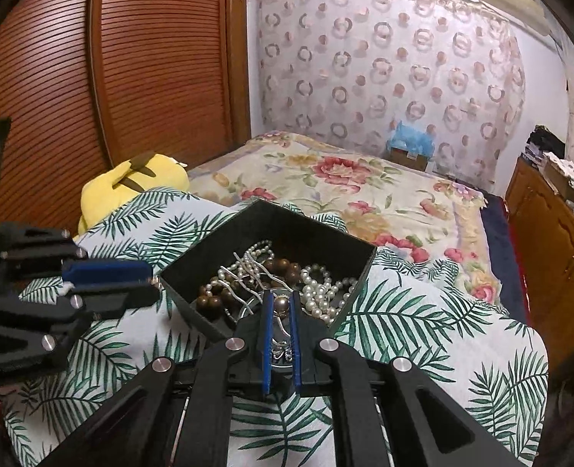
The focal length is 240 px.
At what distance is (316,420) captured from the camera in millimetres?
129

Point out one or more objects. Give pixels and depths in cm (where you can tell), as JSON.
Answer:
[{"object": "palm-print cloth", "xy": [416, 319], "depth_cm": 18.7}, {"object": "black open box", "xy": [313, 230], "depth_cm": 21.3}, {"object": "floral bed", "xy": [359, 180], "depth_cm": 100.4}, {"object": "pearl-like bead", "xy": [308, 305]}, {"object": "yellow plush toy", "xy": [137, 177], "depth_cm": 58.3}]

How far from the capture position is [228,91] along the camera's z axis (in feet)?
3.629

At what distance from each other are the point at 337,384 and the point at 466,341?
0.639 feet

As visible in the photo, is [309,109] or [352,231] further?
[309,109]

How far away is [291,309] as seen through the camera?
0.104 metres

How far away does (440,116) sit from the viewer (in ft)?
4.588

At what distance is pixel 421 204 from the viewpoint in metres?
0.873

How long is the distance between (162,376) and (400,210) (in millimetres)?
927

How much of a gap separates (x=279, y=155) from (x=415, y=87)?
1.292m

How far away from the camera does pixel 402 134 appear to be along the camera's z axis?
160.8 cm

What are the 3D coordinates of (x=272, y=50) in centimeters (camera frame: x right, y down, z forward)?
(-12.2, -164.7, 164.9)

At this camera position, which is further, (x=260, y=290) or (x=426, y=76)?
(x=426, y=76)

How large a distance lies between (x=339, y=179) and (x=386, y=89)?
45.96 inches

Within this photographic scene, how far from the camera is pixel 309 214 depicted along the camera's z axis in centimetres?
76.0

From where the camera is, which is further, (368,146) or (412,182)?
(368,146)

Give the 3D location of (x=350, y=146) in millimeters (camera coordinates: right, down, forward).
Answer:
(560, -762, 1914)

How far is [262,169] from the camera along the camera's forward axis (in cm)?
103.5
